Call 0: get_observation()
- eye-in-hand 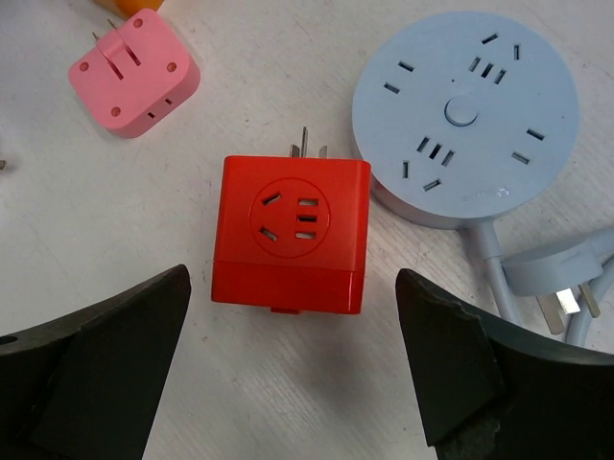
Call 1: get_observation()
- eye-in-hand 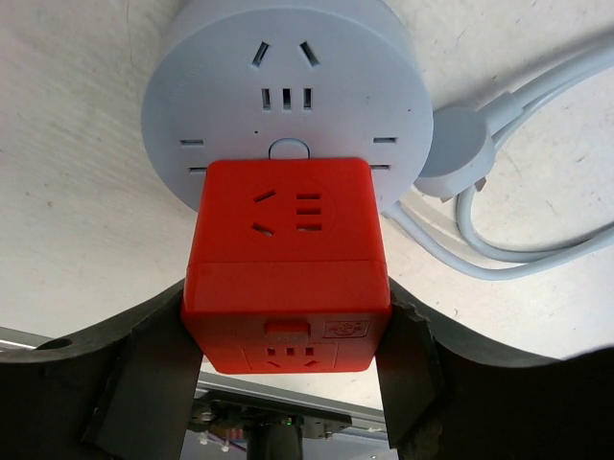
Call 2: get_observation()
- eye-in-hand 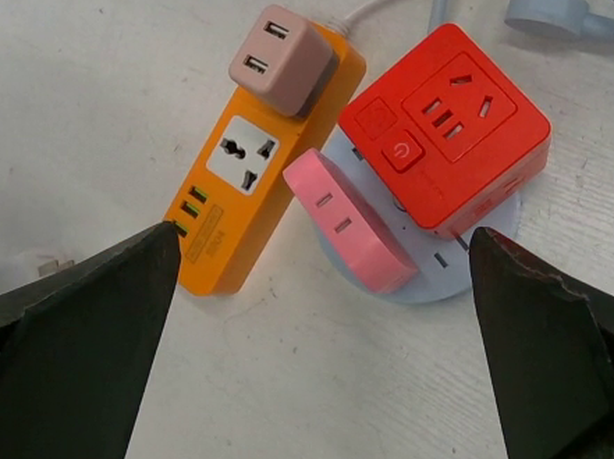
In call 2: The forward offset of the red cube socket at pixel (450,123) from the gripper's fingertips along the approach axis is 6.0cm.
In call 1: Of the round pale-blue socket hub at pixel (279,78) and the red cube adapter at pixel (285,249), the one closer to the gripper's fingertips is the red cube adapter.
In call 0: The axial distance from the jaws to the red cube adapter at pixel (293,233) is 0.9cm.
